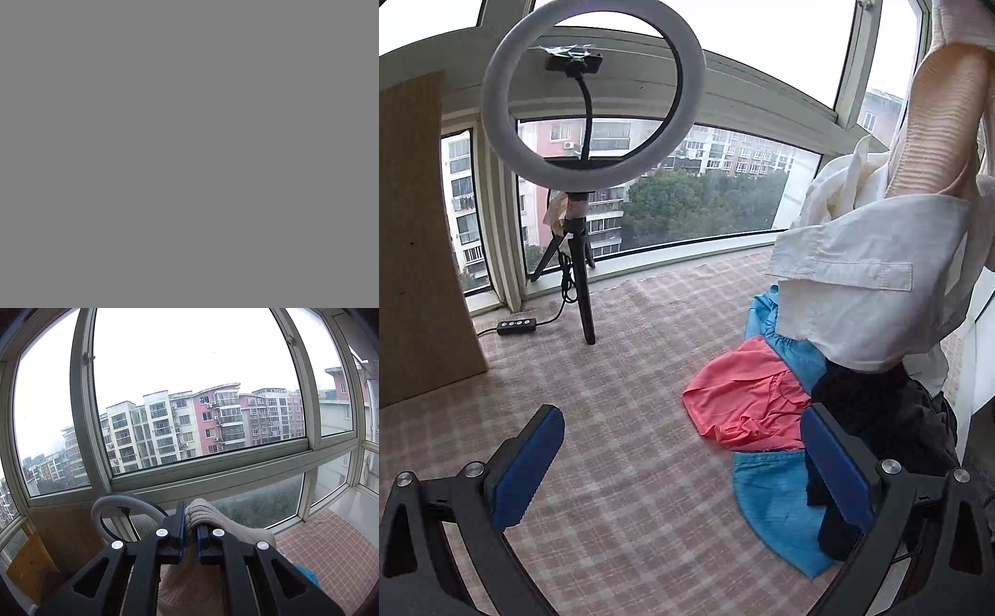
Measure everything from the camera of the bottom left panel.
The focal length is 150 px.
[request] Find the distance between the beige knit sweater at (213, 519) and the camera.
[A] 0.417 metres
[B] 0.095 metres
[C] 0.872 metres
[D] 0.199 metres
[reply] B
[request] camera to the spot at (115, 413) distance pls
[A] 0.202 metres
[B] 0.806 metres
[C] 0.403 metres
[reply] C
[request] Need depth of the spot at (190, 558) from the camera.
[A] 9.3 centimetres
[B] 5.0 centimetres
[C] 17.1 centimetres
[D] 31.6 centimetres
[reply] A
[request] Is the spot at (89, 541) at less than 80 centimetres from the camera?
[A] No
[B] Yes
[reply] B
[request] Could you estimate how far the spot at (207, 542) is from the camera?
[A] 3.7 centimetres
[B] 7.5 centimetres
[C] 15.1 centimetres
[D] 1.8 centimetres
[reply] B
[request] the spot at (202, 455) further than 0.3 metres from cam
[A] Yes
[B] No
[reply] A
